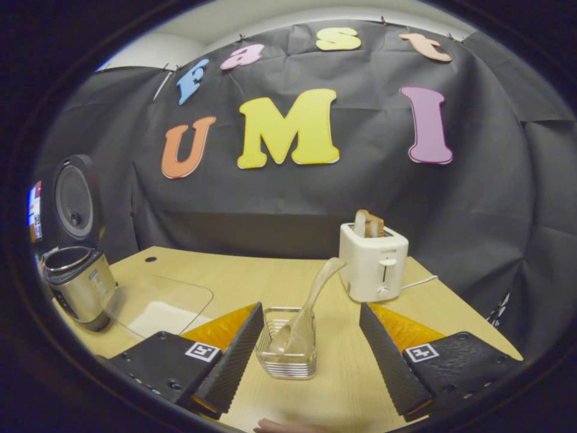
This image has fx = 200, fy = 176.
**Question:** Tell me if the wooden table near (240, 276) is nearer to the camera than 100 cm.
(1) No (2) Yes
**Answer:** (2)

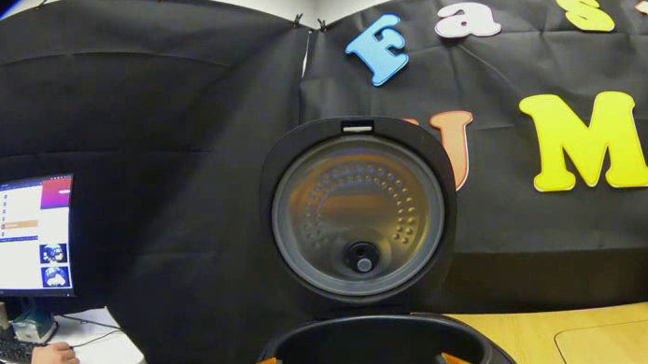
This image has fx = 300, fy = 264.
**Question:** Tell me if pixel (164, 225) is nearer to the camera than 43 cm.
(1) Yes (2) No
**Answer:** (2)

